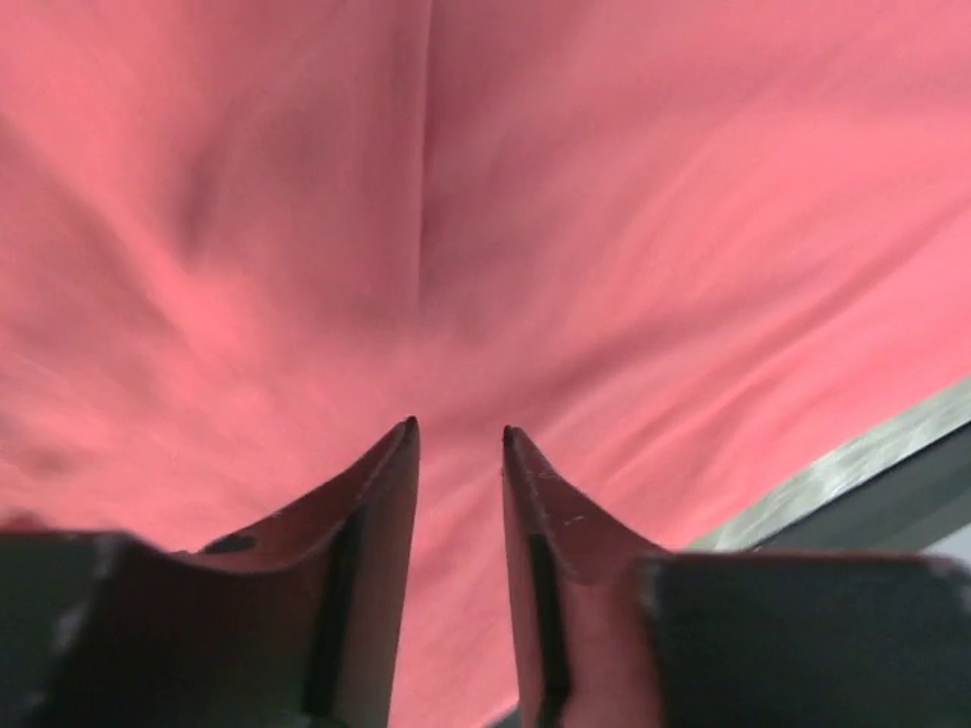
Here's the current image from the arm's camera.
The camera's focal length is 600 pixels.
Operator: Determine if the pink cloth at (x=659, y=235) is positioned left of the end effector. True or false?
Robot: false
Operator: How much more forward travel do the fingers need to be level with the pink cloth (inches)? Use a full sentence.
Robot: The forward distance from the fingertips along the gripper's axis to the pink cloth is 2.4 inches.
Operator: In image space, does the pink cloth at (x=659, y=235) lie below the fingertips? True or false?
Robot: False.
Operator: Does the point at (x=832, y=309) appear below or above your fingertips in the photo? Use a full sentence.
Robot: The point at (x=832, y=309) appears above the fingertips in the photo.
